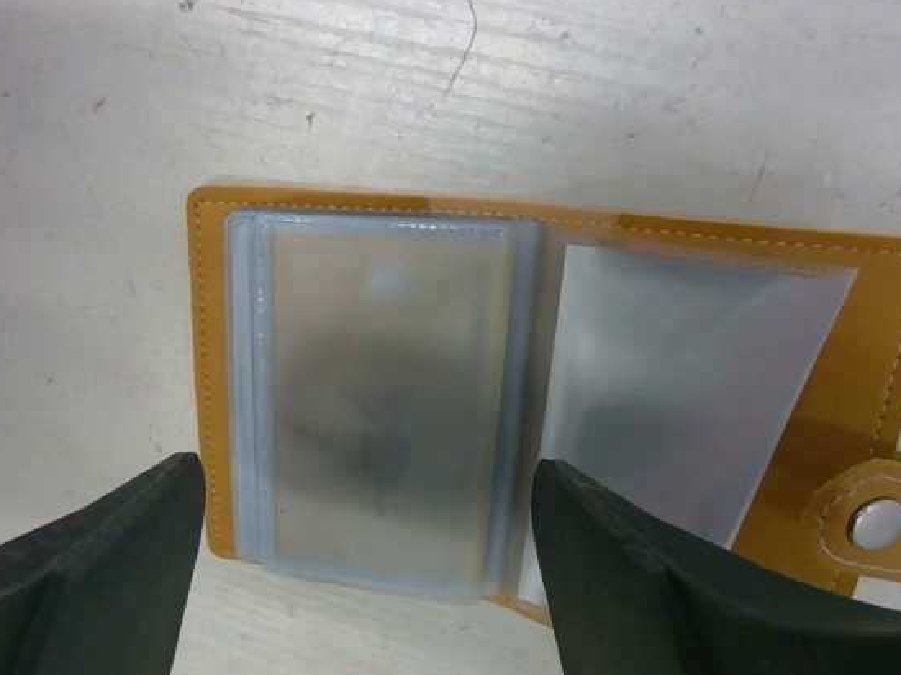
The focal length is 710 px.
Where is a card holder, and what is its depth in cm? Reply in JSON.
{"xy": [444, 339], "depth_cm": 16.0}
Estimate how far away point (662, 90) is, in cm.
14.9
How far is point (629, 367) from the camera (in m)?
0.150
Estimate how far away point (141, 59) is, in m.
0.170
